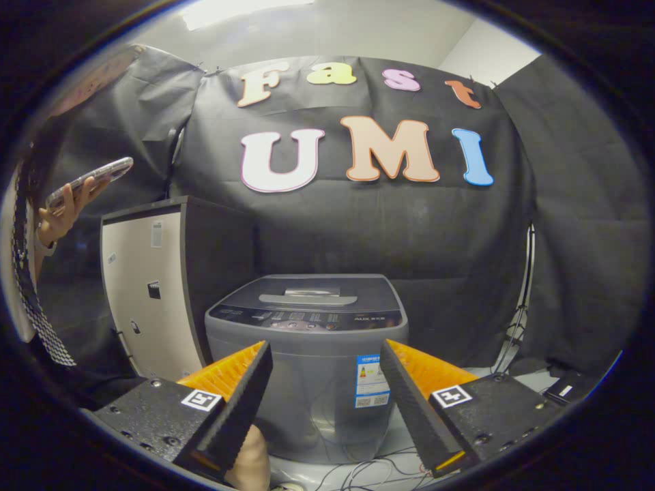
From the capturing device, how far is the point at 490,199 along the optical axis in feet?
2.173

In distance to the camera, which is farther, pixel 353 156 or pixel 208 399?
pixel 353 156

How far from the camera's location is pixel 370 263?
0.692 metres

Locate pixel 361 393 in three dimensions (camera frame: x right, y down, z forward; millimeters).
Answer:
(58, 287, 298)

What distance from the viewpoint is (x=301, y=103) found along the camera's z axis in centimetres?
73.0

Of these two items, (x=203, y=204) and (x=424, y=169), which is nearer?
(x=203, y=204)

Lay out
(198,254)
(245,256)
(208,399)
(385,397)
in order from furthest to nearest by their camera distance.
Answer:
(245,256), (198,254), (385,397), (208,399)

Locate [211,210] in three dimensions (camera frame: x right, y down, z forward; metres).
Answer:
(-0.251, -0.090, 0.436)

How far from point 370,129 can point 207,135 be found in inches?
25.81

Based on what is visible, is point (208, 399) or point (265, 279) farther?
point (265, 279)

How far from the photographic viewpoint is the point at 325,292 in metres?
0.509

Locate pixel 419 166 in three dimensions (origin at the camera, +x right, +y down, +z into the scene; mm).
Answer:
(308, -309, 669)

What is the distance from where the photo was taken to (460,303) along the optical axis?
681 mm

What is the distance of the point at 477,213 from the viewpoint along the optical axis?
2.185ft

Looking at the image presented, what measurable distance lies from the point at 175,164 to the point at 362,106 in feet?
2.614

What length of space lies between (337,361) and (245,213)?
0.530 meters

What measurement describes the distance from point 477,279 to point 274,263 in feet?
2.365

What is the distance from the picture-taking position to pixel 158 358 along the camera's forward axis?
1.110 feet

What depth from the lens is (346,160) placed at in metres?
0.696

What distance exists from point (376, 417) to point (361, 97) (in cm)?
113.3

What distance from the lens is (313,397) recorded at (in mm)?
299

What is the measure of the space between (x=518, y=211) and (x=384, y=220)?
60.7 cm

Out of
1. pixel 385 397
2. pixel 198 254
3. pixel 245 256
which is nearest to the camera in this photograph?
pixel 385 397
